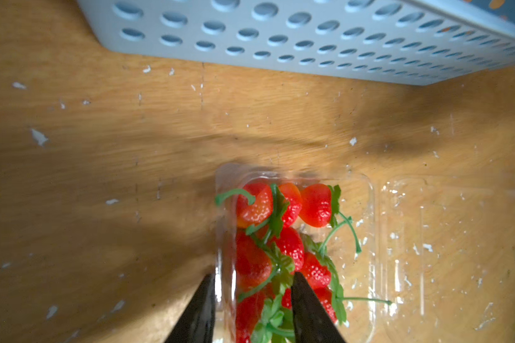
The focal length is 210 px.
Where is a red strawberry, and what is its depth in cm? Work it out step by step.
Position in the image: (316, 212)
Endpoints: (315, 184), (315, 226)
Size in the image = 226 − 184 = 42 px
True size ≈ 2.5 cm
Distance from the camera = focal length × true size ÷ size in the image = 210 × 2.5 ÷ 42 = 12.5 cm
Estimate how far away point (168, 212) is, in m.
0.112
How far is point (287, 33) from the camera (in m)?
0.088
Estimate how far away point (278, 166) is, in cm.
13.9
